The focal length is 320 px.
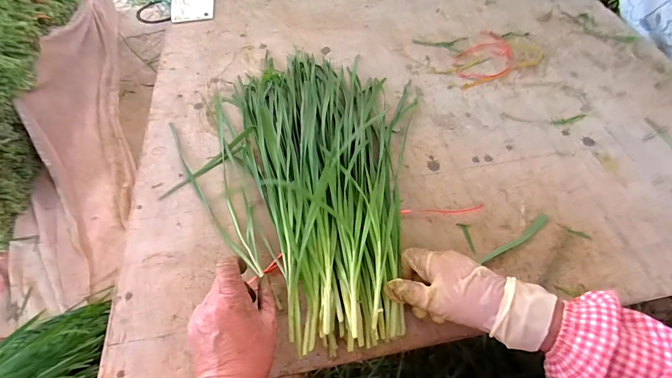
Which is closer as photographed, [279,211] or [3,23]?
[279,211]

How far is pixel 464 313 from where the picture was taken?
11.06 inches

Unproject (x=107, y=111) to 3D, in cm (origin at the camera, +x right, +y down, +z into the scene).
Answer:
(-74.8, -25.3, 104.7)

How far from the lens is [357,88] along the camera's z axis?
53.8 cm

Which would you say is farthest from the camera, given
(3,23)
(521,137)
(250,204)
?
(3,23)

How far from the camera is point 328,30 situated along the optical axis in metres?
0.648

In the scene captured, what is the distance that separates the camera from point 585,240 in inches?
15.45

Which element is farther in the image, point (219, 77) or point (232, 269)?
point (219, 77)

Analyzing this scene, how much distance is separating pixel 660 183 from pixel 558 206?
0.144 metres

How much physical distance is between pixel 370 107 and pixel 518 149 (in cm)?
22.8

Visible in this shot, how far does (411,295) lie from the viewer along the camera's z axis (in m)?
0.315

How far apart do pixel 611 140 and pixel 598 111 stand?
0.188 ft

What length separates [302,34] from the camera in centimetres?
64.2

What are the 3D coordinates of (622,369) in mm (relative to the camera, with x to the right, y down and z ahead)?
(206, 130, 229)

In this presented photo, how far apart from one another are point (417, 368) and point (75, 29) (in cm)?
139.9

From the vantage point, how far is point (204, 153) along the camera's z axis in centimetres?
47.5

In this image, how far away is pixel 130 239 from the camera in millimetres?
404

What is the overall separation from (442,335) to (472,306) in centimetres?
8.0

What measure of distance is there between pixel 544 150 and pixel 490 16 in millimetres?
355

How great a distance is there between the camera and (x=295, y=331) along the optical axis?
12.58 inches

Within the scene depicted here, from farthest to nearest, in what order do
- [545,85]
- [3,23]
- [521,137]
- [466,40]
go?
[3,23], [466,40], [545,85], [521,137]

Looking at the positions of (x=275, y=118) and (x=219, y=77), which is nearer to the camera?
(x=275, y=118)

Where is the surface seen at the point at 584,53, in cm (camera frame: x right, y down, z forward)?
(45.8, -25.0, 58.8)
